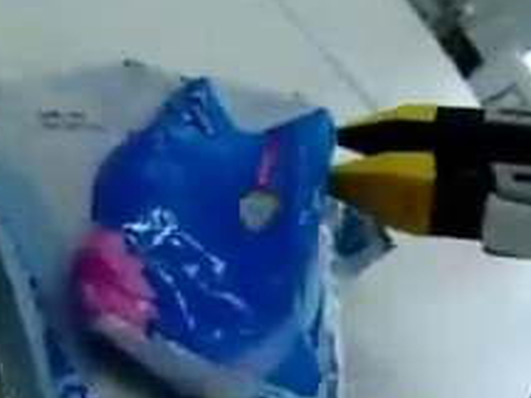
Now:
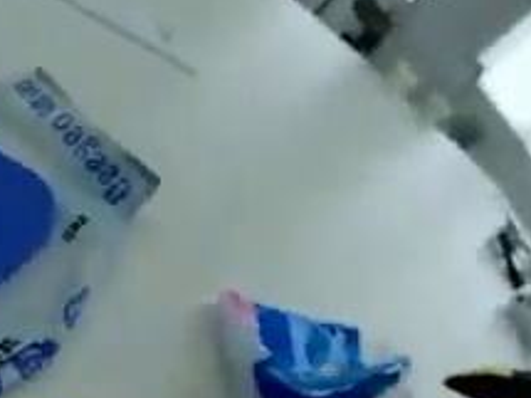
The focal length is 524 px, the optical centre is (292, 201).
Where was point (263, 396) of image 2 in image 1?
out of view
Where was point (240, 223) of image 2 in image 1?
[426, 308]
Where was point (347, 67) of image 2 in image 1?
hidden
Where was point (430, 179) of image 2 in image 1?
out of view
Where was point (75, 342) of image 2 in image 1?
hidden
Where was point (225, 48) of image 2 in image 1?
hidden
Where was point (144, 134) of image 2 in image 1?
hidden
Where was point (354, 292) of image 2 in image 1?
out of view
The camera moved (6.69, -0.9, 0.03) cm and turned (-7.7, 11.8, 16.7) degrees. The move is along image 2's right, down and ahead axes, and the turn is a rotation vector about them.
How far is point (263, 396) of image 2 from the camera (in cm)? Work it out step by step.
In image 1: out of view, so can't triangulate
Depth by eye: about 24.7 cm
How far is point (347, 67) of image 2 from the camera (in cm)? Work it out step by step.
In image 1: hidden, so can't triangulate
Depth by eye: about 104.0 cm
